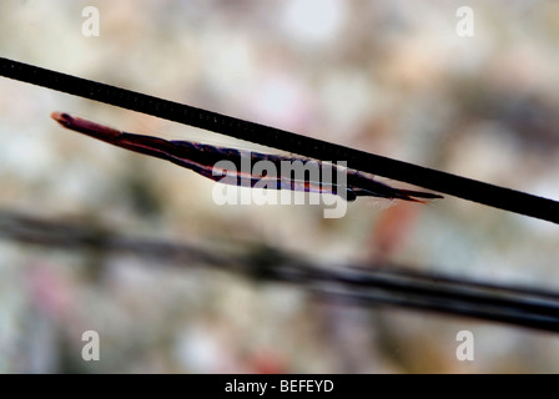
Q1. Camera-to-translucent shrimp @ (238, 165) range?
A1. 5.5 centimetres.

Q2. How long do you think the translucent shrimp @ (238, 165) is?
A2. 2.4 centimetres.

